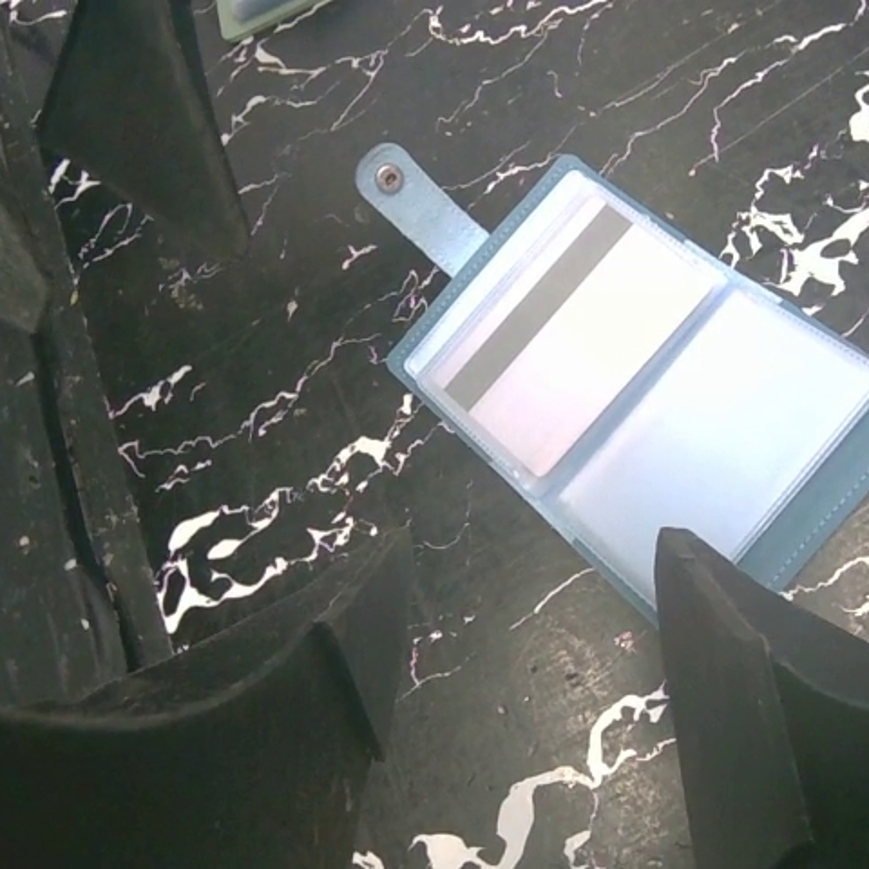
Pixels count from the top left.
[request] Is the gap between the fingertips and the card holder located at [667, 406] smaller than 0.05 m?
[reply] no
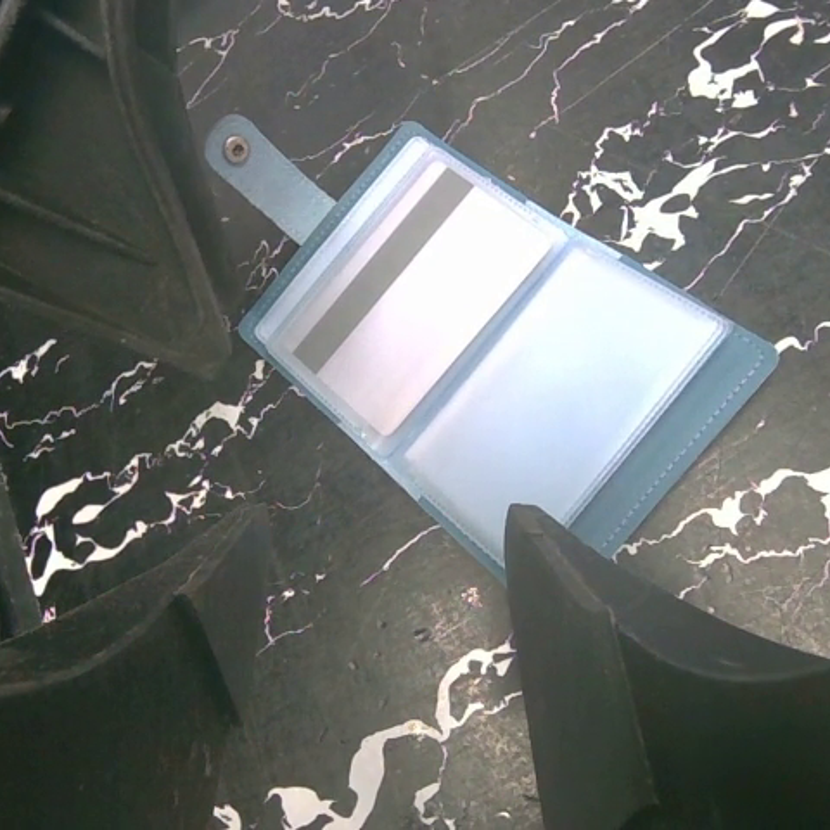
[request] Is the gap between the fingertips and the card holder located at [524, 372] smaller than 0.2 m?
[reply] yes
